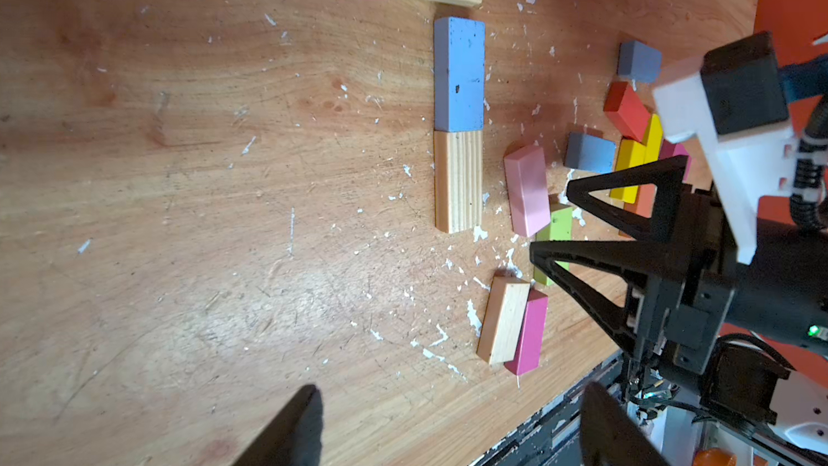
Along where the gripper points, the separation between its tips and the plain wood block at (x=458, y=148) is 0.150m.
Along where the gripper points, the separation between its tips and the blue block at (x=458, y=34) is 0.164m.
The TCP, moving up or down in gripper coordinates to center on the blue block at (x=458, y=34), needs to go 0.067m up.
